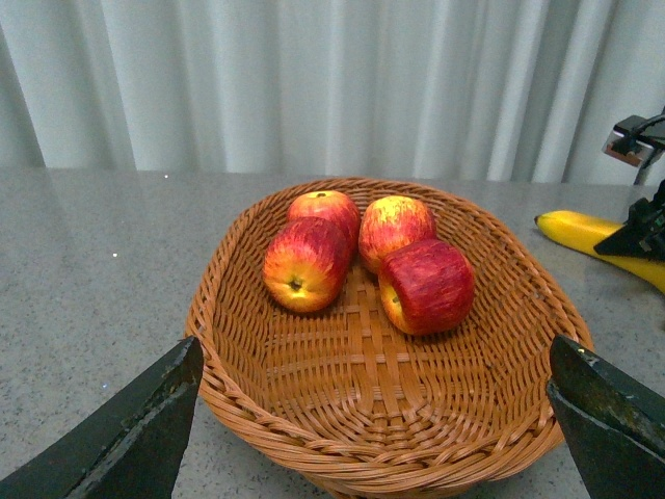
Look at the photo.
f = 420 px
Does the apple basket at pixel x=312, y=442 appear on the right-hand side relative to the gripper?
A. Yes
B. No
B. No
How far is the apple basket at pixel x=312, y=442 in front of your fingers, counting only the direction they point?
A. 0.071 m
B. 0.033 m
B. 0.033 m
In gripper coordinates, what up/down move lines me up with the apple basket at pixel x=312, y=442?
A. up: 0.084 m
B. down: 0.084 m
B. down: 0.084 m
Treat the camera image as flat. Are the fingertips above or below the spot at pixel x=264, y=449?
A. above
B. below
A. above
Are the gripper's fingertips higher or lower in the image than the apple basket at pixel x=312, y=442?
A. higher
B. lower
A. higher
